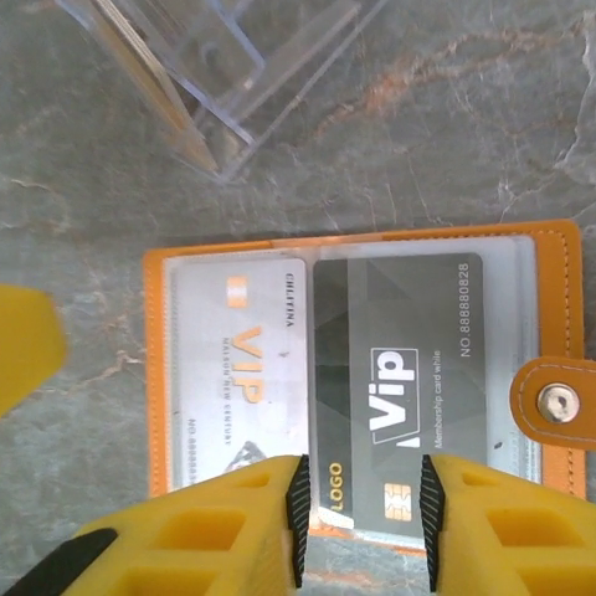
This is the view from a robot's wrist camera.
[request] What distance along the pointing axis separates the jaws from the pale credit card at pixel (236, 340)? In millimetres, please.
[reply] 79
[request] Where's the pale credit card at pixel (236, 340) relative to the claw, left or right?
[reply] left
